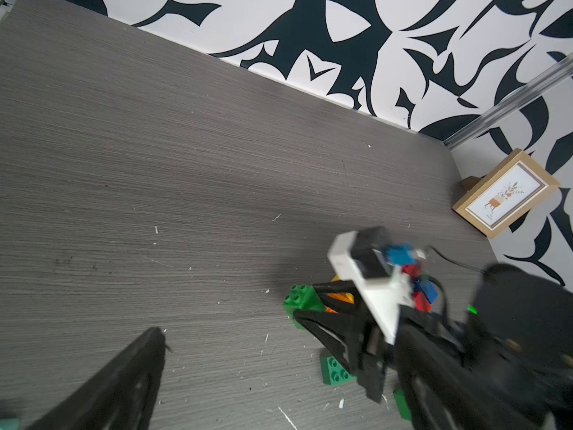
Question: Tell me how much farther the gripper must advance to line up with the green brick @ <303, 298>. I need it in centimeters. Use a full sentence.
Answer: Projected onto the approach axis, the distance from the fingertips to the green brick @ <303, 298> comes to 14.3 centimeters.

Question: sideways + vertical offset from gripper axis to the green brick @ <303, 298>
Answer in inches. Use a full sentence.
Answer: To center the green brick @ <303, 298> on the tool axis, the gripper moves 1.3 inches to the right and 5.1 inches down.

